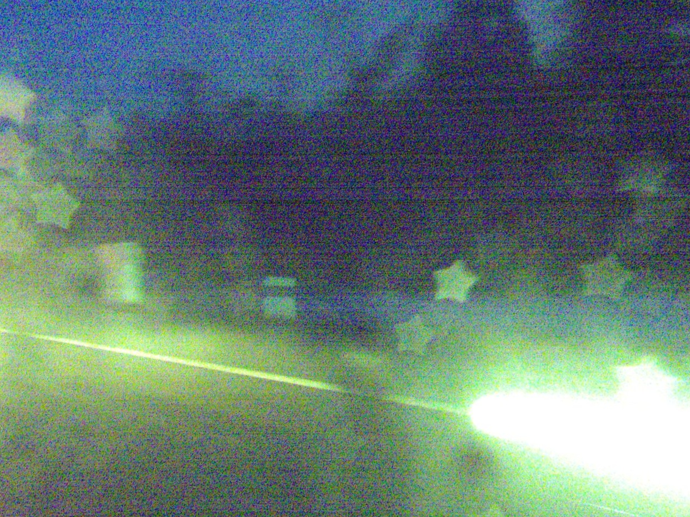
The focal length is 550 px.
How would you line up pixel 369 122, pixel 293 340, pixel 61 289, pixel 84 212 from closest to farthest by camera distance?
1. pixel 369 122
2. pixel 293 340
3. pixel 61 289
4. pixel 84 212

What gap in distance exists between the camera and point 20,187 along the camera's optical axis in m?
36.7

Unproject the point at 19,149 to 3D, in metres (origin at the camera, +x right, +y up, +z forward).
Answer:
(-46.29, 15.10, 73.43)

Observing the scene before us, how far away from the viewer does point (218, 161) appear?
27.7 metres

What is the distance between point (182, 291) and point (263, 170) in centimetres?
751

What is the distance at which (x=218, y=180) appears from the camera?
25362mm

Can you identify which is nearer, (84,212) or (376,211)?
(376,211)

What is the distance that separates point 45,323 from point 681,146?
1704cm

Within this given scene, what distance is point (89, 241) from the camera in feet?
80.0

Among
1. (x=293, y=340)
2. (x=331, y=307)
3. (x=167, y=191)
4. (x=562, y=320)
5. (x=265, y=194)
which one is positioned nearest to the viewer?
(x=562, y=320)

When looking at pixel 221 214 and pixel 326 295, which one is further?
pixel 221 214

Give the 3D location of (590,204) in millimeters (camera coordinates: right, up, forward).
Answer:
(6393, 1413, 15695)

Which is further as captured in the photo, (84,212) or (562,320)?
(84,212)

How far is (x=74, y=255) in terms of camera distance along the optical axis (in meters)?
26.0

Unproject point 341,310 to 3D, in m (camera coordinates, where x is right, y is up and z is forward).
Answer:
(-0.12, -1.36, 15.04)

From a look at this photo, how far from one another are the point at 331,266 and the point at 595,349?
949 centimetres

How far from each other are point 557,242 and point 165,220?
45.1 ft

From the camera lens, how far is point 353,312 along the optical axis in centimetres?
1473

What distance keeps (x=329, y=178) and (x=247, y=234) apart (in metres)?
3.98

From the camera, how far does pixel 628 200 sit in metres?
15.9

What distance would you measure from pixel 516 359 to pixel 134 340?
11.0 metres

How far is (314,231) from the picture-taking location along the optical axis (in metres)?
20.7

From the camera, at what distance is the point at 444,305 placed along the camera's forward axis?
14454 millimetres
